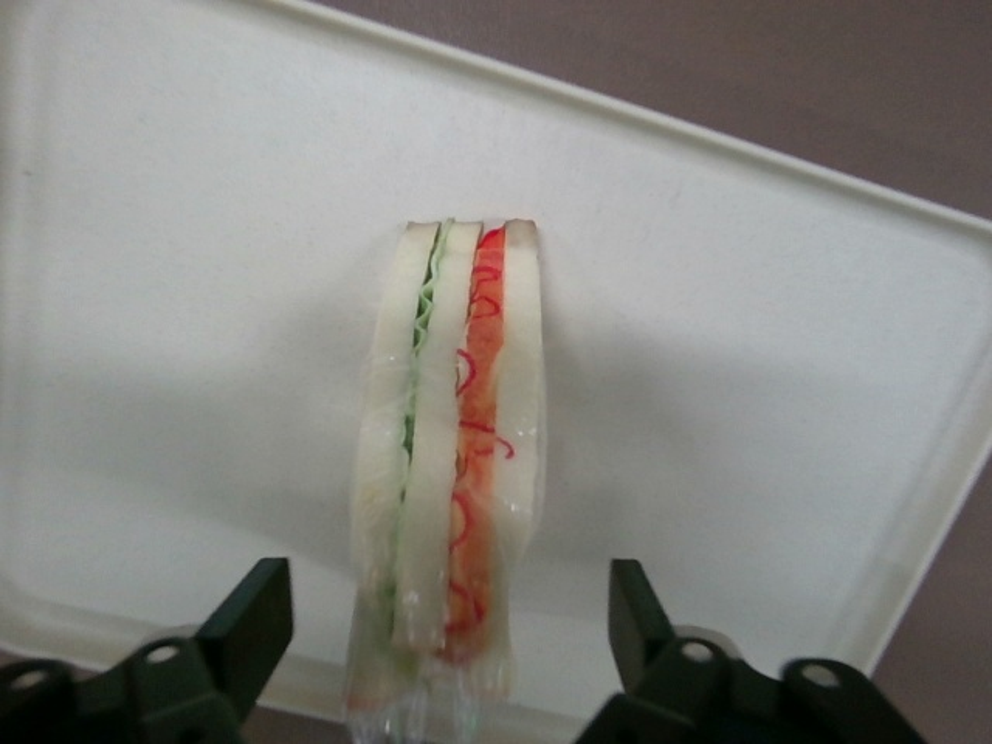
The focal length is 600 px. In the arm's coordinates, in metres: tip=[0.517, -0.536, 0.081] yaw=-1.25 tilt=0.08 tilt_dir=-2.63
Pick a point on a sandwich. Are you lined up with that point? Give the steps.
Sandwich: pixel (451, 450)
Spot straight below the gripper: (455, 572)
Offset right in the picture ≈ 0.000 m
Offset up in the picture ≈ 0.035 m
Picture right, in the arm's axes = (cos(yaw), sin(yaw)) = (cos(-1.25), sin(-1.25)) = (0.315, -0.949)
Picture up, in the arm's axes = (-sin(yaw), cos(yaw)) = (0.949, 0.315)
Move = offset right · picture right + offset up · picture up = 0.000 · (0.315, -0.949) + 0.035 · (0.949, 0.315) = (0.033, 0.011) m
Goal = tip + move = (0.517, -0.536) + (0.033, 0.011) = (0.550, -0.525) m
Distance to move = √(0.033² + 0.011²) = 0.035 m
Lined up (within 0.02 m)? 0.035 ≥ 0.02, so no
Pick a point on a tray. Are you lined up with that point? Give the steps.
Tray: pixel (188, 233)
Spot straight below the gripper: (455, 572)
Offset right in the picture ≈ -0.095 m
Offset up in the picture ≈ 0.091 m
Picture right, in the arm's axes = (cos(yaw), sin(yaw)) = (cos(-1.25), sin(-1.25)) = (0.315, -0.949)
Picture up, in the arm's axes = (-sin(yaw), cos(yaw)) = (0.949, 0.315)
Move = offset right · picture right + offset up · picture up = -0.095 · (0.315, -0.949) + 0.091 · (0.949, 0.315) = (0.056, 0.119) m
Goal = tip + move = (0.517, -0.536) + (0.056, 0.119) = (0.573, -0.417) m
Distance to move = √(0.056² + 0.119²) = 0.132 m
Lined up (within 0.02 m)? 0.132 ≥ 0.02, so no
